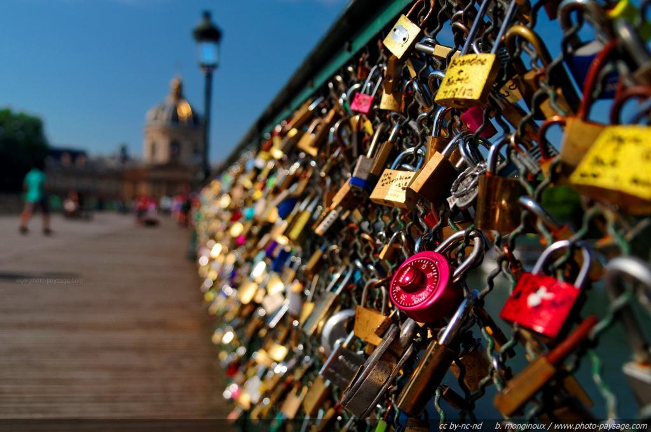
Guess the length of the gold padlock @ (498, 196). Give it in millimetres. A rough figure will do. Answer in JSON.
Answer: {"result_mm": 57}
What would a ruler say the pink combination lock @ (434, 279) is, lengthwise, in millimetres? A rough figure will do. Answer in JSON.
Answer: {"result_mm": 75}
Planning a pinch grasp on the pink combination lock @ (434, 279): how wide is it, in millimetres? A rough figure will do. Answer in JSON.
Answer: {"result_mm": 46}
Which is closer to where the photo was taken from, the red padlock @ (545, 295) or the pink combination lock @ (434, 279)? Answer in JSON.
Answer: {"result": "red padlock"}
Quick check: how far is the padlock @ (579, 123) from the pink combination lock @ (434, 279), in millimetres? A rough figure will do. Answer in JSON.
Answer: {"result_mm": 172}
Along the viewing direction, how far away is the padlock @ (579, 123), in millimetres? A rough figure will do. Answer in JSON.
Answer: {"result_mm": 487}
